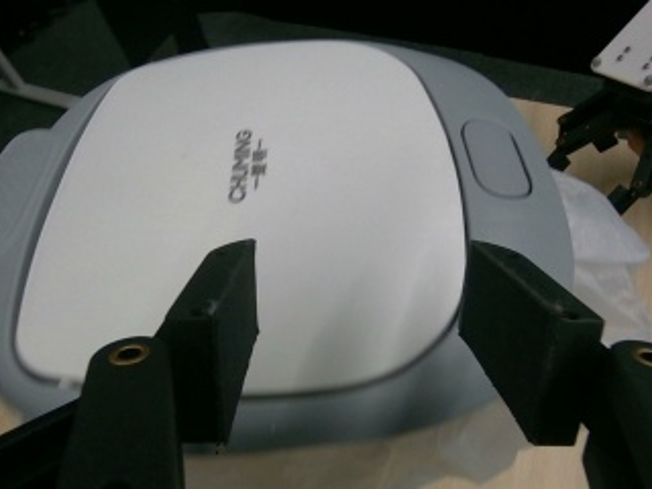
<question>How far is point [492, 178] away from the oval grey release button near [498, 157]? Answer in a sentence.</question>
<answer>distance from point [492, 178] to the oval grey release button near [498, 157] is roughly 1.2 centimeters</answer>
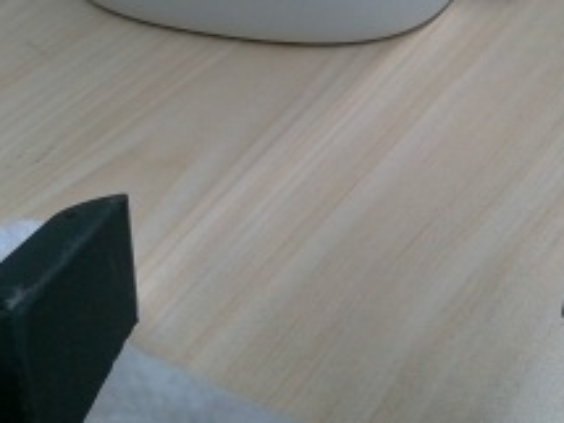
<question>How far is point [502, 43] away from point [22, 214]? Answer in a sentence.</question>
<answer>distance from point [502, 43] to point [22, 214] is roughly 17.7 centimeters</answer>
